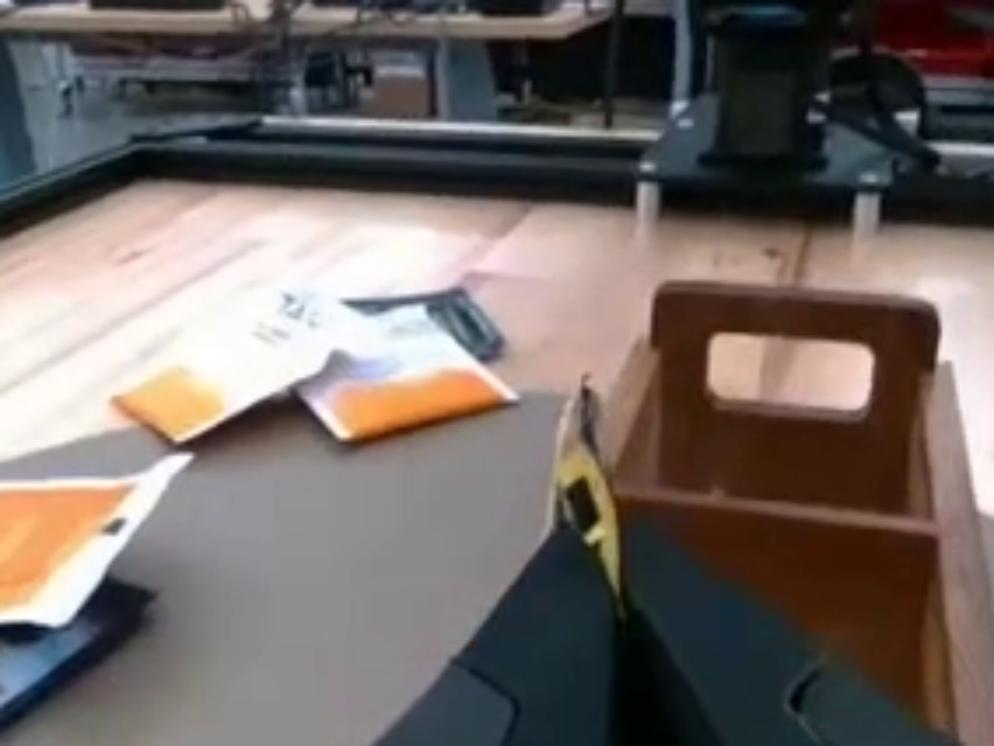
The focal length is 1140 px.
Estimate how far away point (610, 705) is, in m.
0.073
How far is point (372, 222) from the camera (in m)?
0.579
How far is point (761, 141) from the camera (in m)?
0.566
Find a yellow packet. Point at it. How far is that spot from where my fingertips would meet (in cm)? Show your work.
Where the fingertips would meet: at (611, 583), depth: about 11.0 cm
Yellow packet: at (407, 380), depth: about 37.8 cm
Forward = object depth - fingertip depth = 37.8 - 11.0 = 26.8 cm
Right of the fingertips: about -4.3 cm
Down from the fingertips: about -2.1 cm
Distance = sqrt(forward^2 + right^2 + down^2) = sqrt(26.8^2 + (-4.3)^2 + (-2.1)^2) = 27.2 cm
